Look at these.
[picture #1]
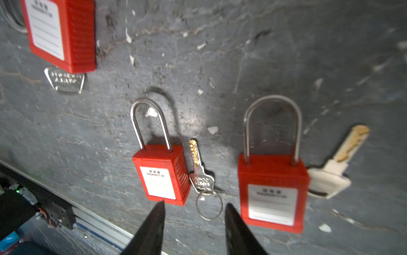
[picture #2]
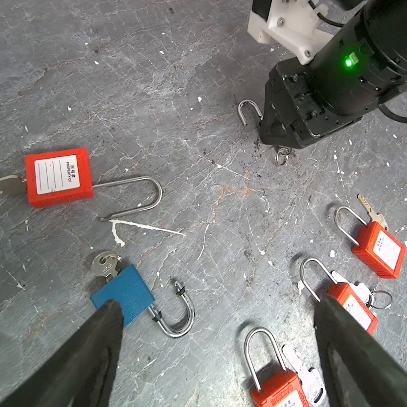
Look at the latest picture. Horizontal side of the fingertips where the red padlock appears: right
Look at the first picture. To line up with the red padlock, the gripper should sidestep right.
